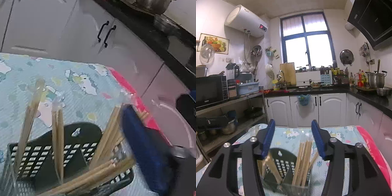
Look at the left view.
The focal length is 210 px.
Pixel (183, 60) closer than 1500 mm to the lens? yes
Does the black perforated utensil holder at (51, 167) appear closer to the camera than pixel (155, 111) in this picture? yes
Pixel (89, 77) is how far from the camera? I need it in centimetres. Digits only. 67.3
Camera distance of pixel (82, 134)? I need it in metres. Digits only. 0.284
